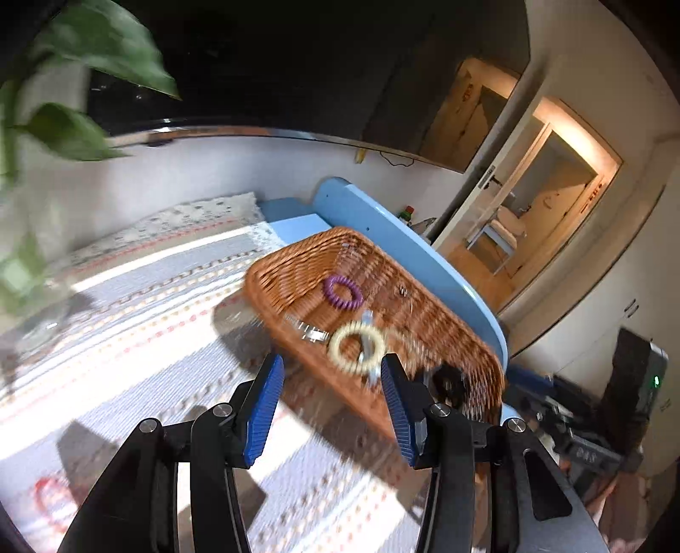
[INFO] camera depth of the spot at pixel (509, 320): 201.3 cm
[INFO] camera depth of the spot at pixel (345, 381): 18.3 cm
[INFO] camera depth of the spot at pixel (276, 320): 19.2 cm
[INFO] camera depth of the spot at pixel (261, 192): 38.5 cm
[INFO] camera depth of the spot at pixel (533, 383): 19.1 cm
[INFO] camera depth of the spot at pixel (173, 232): 28.6 cm
